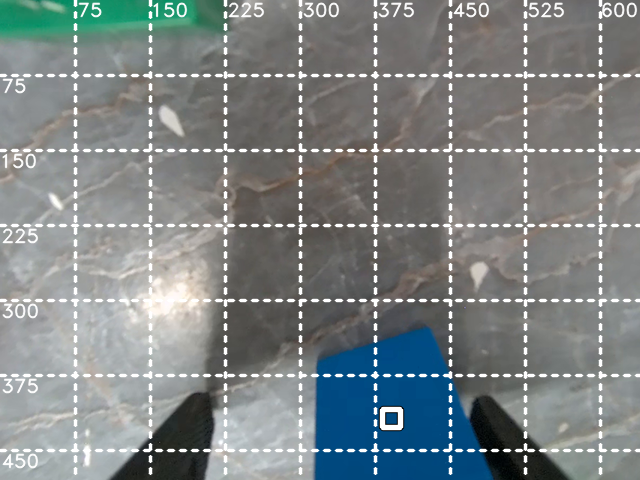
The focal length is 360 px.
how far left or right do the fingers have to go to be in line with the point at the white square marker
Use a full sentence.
The side-to-side move that centers the gripper on the point at the white square marker is 0.9 cm to the right.

